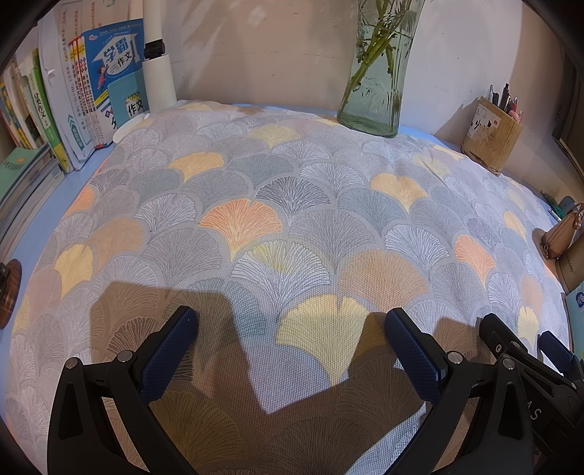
From the viewpoint of this photo, the surface at (151, 297) is 109 mm away.
For the surface at (262, 189) versus the surface at (317, 307), the deeper object is the surface at (262, 189).
The estimated depth of the big soft cushion at (292, 205) from the camera is 161 mm.
From the viewpoint of this photo, the surface at (299, 242) is 140 mm away.
The Euclidean distance from the big soft cushion at (292, 205) to the surface at (262, 189) measures 29 mm.
Seen from the camera, the surface at (459, 374) lies at a depth of 50 mm.
In this photo, of the surface at (426, 350) and the surface at (361, 233), the more distant one is the surface at (361, 233).
